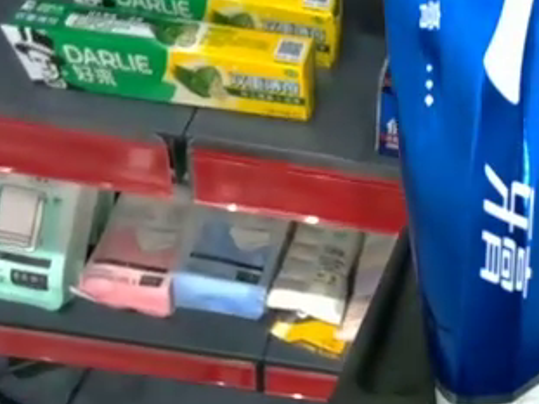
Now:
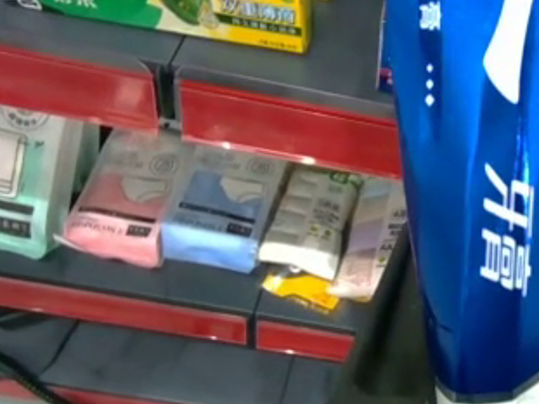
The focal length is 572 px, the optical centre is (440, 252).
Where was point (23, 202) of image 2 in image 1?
[41, 255]
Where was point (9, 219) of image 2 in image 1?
[28, 272]
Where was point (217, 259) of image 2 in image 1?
[227, 306]
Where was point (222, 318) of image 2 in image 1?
[231, 364]
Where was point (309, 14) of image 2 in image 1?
[312, 86]
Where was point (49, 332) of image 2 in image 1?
[61, 380]
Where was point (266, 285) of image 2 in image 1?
[274, 331]
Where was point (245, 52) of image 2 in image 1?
[252, 121]
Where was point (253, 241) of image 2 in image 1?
[262, 289]
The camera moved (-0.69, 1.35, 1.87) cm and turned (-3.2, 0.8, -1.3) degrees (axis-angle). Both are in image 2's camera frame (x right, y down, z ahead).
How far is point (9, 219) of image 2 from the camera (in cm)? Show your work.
Same point in image 1: (28, 272)
Lens distortion: small
Without the rotation = (28, 272) rotated by (3.2, -0.8, 1.3) degrees = (16, 231)
Disparity in y = 231 - 219 = 12 px
Pixels from centre = 231 - 252 = -21 px
Depth = (focal length × move down - pixels from centre × move ahead) / disparity = (572 × 1.35 - (-21) × 1.87) / 12 = (772.2 - (-39.27)) / 12 = 811.47 / 12 = 67.6 cm
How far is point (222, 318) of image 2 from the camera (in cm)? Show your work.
Same point in image 1: (231, 364)
Lens distortion: small
Without the rotation = (231, 364) rotated by (3.2, -0.8, 1.3) degrees = (222, 327)
Disparity in y = 327 - 318 = 9 px, too small to triangulate
Depth by eye ≈ 71.5 cm
